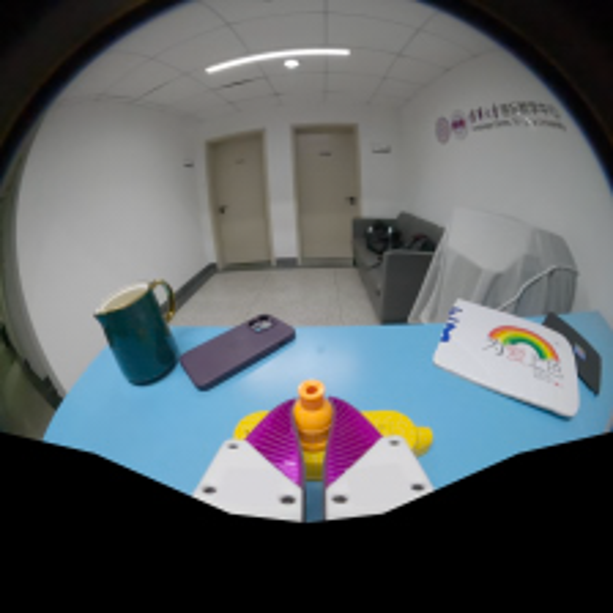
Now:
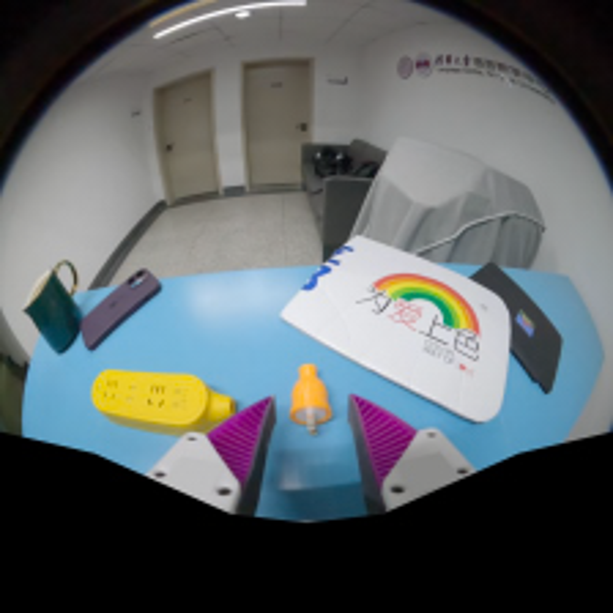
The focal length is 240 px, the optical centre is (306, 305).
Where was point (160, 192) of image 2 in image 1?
[212, 255]
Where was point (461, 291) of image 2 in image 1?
[541, 334]
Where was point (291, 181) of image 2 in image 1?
[342, 257]
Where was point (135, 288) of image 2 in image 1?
[262, 332]
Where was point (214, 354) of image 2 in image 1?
[384, 397]
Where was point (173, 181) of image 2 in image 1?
[225, 246]
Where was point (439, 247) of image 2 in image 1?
[507, 307]
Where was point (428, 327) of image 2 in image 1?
[531, 361]
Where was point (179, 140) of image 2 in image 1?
[232, 204]
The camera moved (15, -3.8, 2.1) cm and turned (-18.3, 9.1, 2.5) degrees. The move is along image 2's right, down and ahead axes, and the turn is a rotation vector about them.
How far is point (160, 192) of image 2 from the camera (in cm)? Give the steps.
Match in image 1: (212, 255)
Lens distortion: too large to triangulate
Depth ≈ 272.9 cm
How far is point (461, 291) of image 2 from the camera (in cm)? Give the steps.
Match in image 1: (541, 334)
Lens distortion: too large to triangulate
Depth ≈ 30.2 cm
